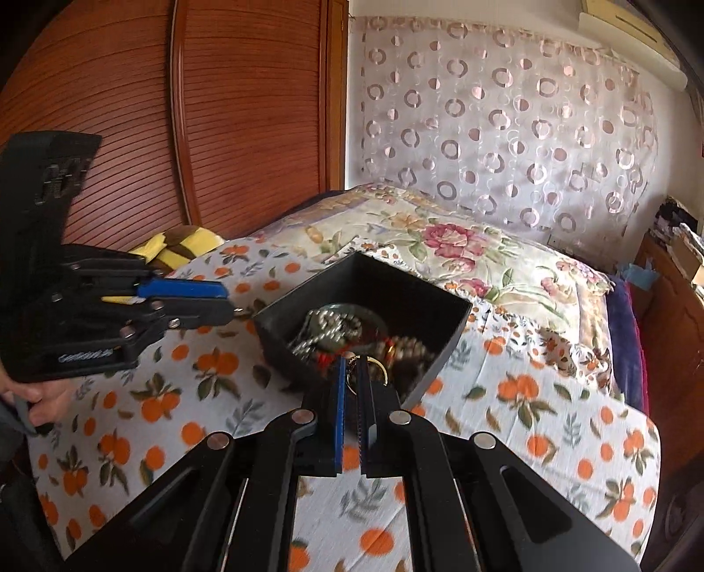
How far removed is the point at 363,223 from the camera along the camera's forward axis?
40.57 inches

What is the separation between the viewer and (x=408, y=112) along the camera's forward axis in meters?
1.64

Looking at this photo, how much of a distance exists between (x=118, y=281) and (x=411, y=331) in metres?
0.24

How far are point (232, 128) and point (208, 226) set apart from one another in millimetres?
363

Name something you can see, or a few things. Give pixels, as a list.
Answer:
- gold ring (376, 368)

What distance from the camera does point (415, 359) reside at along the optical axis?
185 millimetres

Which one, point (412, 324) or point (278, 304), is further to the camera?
point (412, 324)

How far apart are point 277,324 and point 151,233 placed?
78.7cm

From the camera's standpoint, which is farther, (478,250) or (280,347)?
(478,250)

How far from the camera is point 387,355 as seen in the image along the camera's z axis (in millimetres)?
183

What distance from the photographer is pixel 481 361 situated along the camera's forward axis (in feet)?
0.75

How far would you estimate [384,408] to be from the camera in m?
0.09

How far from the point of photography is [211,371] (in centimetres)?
21.8

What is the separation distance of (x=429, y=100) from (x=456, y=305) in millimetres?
1954

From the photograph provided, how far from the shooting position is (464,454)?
2.61 inches

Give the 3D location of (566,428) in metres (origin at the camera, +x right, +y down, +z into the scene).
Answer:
(0.191, 0.116, 0.160)

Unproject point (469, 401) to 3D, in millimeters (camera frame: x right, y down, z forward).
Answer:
(98, 86, 197)

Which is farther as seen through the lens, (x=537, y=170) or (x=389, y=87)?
(x=389, y=87)
